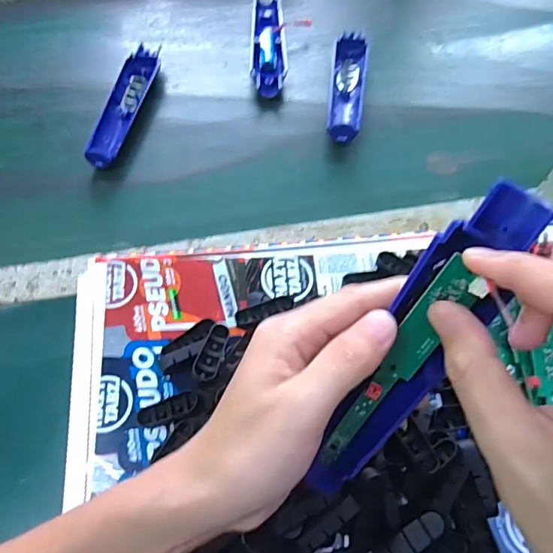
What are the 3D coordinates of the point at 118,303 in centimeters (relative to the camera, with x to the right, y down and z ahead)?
(-13.0, 2.1, 37.1)

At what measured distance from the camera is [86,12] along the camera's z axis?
0.592 m

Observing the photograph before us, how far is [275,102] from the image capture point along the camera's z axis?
52.3 centimetres

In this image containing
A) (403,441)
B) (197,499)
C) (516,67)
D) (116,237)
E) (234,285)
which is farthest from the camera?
(516,67)

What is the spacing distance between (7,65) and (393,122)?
0.448m

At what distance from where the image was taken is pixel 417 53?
56.8cm

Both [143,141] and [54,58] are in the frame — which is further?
[54,58]

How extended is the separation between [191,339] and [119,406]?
2.81 inches

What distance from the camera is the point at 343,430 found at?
25.7cm

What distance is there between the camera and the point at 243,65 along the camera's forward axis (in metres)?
0.544

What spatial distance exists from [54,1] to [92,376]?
1.731ft

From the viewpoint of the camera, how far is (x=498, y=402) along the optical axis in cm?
18.6

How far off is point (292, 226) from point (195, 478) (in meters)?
0.273

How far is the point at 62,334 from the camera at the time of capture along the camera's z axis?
14.55 inches

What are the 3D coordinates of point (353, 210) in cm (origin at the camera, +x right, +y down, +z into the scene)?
(7.4, -6.6, 47.4)

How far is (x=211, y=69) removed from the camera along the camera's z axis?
1.770 ft

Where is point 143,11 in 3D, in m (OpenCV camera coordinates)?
(-0.173, -0.339, 0.589)

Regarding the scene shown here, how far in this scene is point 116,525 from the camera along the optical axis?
204mm

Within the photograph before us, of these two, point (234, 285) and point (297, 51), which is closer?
point (234, 285)

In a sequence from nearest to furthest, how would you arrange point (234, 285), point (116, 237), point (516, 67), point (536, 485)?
point (536, 485), point (234, 285), point (116, 237), point (516, 67)

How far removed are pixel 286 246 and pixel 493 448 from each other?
252 mm

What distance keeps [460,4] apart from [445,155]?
267mm

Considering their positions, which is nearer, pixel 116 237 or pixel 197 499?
pixel 197 499
